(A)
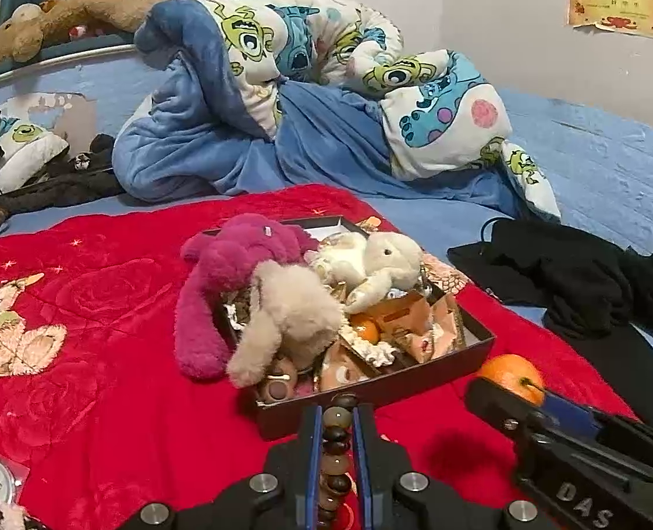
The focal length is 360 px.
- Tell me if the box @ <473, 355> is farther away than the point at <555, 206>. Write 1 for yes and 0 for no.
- 0
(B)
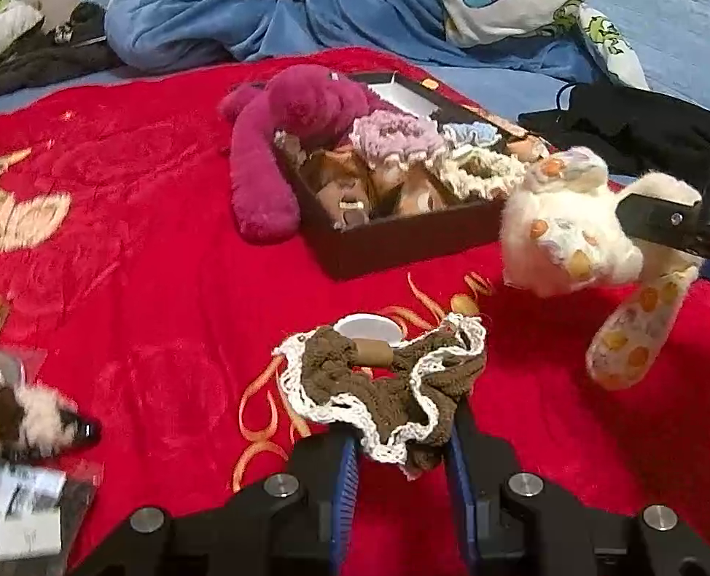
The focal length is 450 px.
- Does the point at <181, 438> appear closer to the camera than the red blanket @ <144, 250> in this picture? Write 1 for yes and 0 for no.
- 1
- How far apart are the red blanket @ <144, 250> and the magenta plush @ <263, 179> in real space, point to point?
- That's roughly 9.3 cm.
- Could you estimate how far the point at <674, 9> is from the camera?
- Roughly 67.2 cm.
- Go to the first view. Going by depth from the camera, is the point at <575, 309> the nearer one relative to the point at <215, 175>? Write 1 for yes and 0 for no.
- 1
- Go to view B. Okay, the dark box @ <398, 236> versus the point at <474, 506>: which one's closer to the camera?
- It looks like the point at <474, 506> is nearer.
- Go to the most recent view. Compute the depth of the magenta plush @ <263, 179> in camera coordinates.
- The camera is 27.4 cm from the magenta plush @ <263, 179>.
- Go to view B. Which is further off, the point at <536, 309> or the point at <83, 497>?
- The point at <536, 309> is the farther one.
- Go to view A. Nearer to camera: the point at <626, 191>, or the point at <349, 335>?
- Pretty sure it's the point at <349, 335>.
